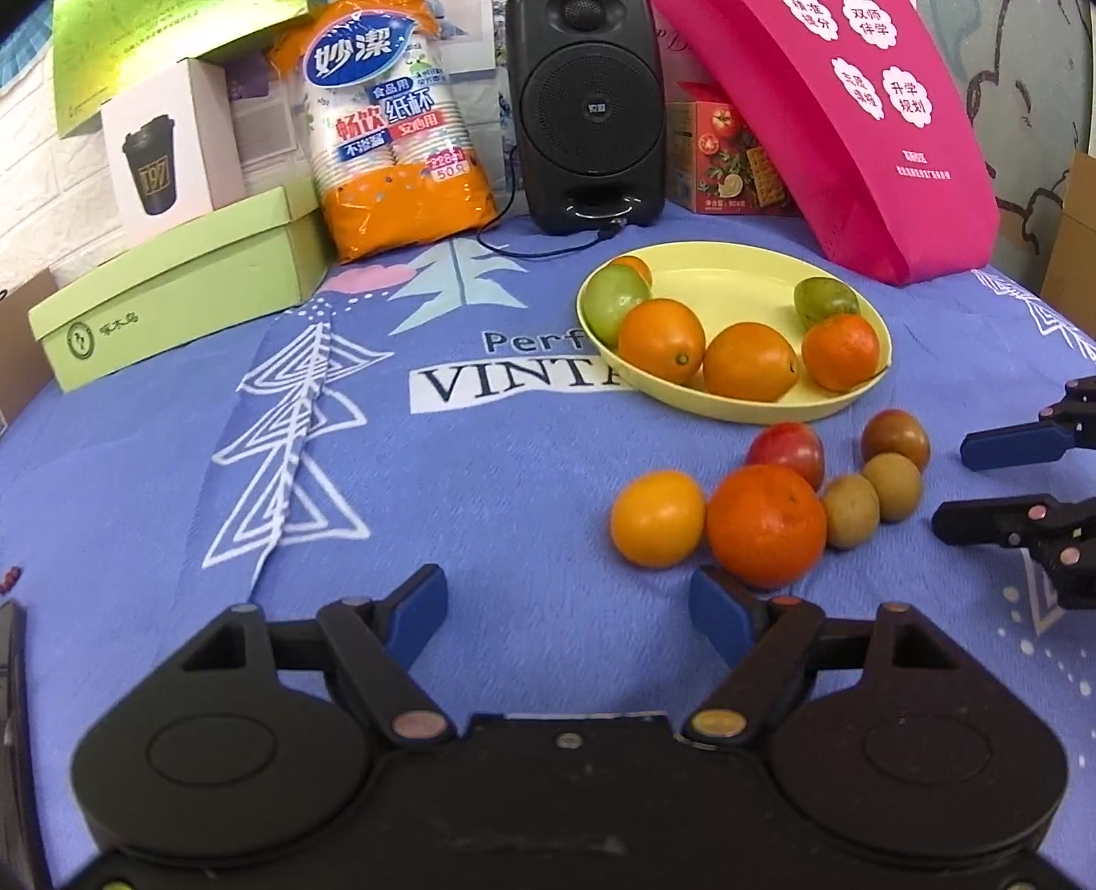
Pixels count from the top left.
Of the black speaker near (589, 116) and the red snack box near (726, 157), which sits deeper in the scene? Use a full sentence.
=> Between the black speaker near (589, 116) and the red snack box near (726, 157), the one lying at greater depth is the red snack box.
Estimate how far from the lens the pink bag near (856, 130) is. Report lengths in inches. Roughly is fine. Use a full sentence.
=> The pink bag near (856, 130) has a depth from the camera of 12 inches.
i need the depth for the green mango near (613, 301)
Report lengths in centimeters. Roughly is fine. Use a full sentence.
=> The estimated depth of the green mango near (613, 301) from the camera is 26 centimeters.
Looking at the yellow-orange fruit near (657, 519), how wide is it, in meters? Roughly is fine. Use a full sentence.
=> To grasp the yellow-orange fruit near (657, 519), the gripper must open about 0.03 meters.
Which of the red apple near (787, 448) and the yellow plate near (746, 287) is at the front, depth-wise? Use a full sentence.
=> From the camera's viewpoint, the closer of the red apple near (787, 448) and the yellow plate near (746, 287) is the red apple.
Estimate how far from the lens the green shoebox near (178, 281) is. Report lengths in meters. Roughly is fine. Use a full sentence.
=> The estimated depth of the green shoebox near (178, 281) from the camera is 0.29 meters.
